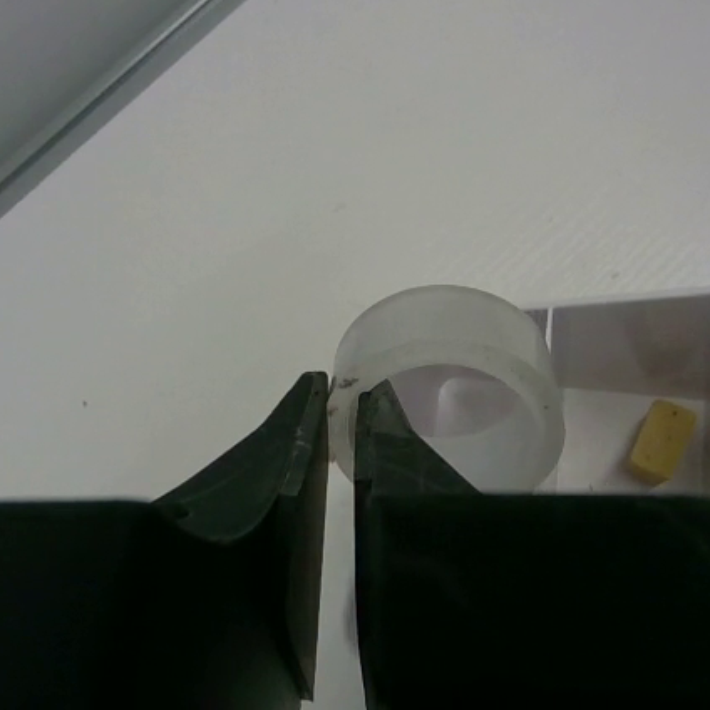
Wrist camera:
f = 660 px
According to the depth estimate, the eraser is 21 cm from the camera.
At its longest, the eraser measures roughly 3 cm.
